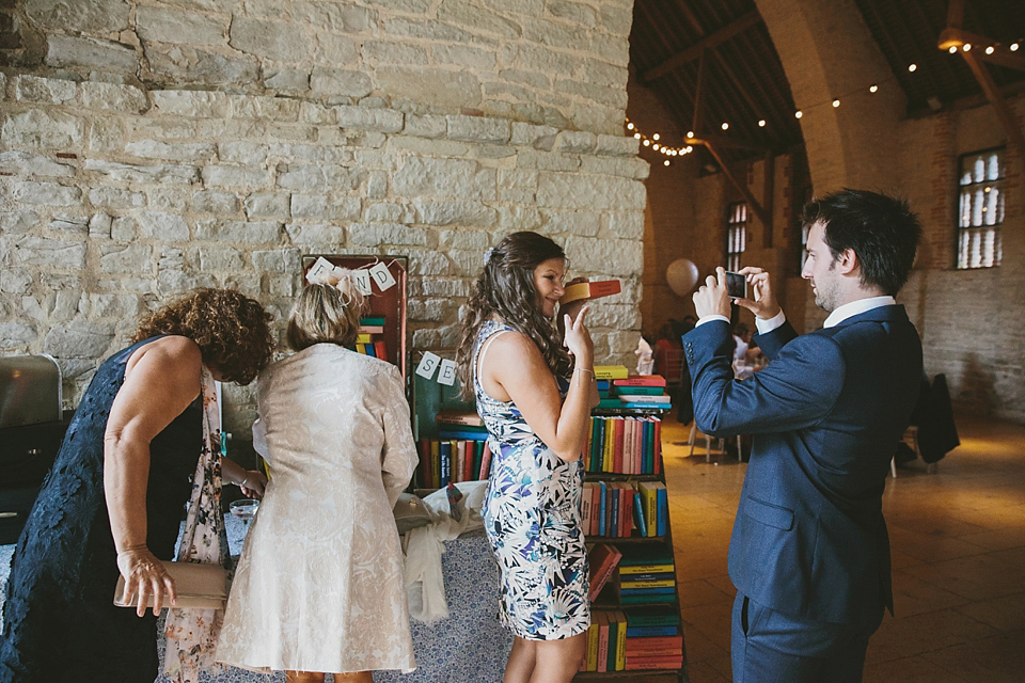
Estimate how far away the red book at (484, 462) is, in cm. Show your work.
Opposite edges: (488, 441), (481, 480)
Actual size ≈ 16.8 cm
Apparent size = √((488 − 481)² + (480 − 441)²) = 40 px
Focal length ≈ 670 px
Depth = focal length × actual size / apparent size = 670 × 16.8 / 40 = 281.4 cm
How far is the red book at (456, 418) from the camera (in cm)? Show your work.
Opposite edges: (435, 415), (482, 420)
Actual size ≈ 20.3 cm
Apparent size = √((482 − 435)² + (420 − 415)²) = 47 px
Depth = focal length × actual size / apparent size = 670 × 20.3 / 47 = 289.4 cm
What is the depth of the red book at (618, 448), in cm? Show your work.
Opposite edges: (619, 417), (617, 473)
Actual size ≈ 24.0 cm
Apparent size = √((619 − 617)² + (473 − 417)²) = 56 px
Depth = focal length × actual size / apparent size = 670 × 24.0 / 56 = 287.1 cm
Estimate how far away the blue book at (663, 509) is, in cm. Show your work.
Opposite edges: (662, 484), (662, 536)
Actual size ≈ 21.6 cm
Apparent size = 536 − 484 = 52 px
Depth = focal length × actual size / apparent size = 670 × 21.6 / 52 = 278.3 cm
